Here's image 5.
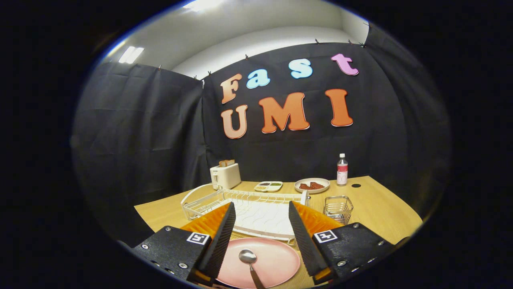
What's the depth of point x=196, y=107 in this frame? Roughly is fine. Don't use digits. One thousand one hundred fifty-four millimetres.
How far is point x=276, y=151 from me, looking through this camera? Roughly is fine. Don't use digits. Nine hundred nine millimetres.
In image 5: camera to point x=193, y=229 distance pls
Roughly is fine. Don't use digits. Seventy-four millimetres.
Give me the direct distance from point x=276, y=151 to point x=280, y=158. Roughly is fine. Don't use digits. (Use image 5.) Sixty-four millimetres.
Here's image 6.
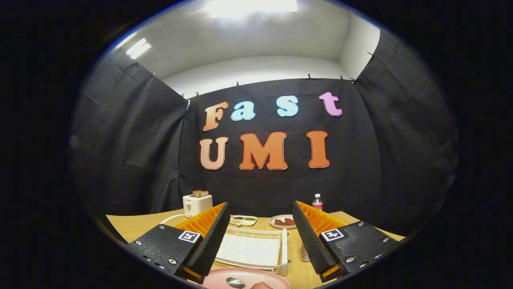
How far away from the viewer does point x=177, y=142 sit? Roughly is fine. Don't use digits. One thousand seventy-seven millimetres.
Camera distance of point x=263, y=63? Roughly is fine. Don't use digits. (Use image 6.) One thousand five hundred forty-two millimetres.
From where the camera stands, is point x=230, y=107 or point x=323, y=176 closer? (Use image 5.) Point x=323, y=176.
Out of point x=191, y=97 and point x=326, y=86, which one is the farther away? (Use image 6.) Point x=191, y=97.
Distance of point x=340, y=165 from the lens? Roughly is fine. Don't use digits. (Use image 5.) Five hundred sixty-six millimetres.
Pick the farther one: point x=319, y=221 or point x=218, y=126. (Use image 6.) Point x=218, y=126.
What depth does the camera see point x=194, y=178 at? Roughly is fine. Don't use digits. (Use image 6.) Nine hundred eighty-nine millimetres.
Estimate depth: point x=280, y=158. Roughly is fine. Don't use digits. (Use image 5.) Eight hundred ninety-eight millimetres.
